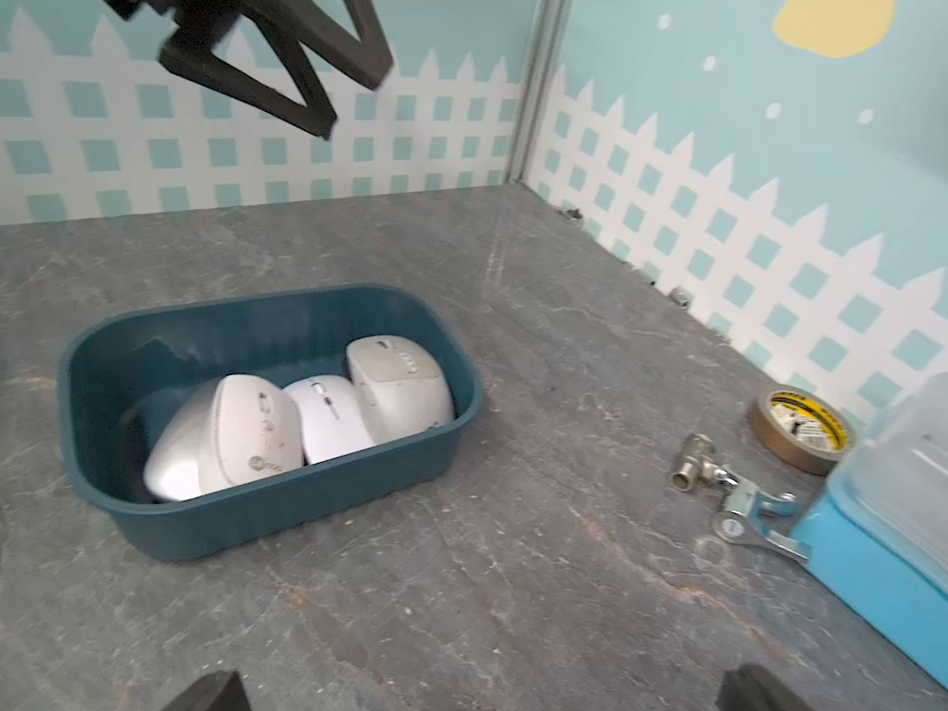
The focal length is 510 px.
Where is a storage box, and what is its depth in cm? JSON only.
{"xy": [138, 363], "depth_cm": 36.1}
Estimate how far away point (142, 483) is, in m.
0.33
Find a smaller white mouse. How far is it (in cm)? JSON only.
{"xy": [335, 431], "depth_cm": 36.4}
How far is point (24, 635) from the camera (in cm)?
26.1
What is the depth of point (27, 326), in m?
0.41
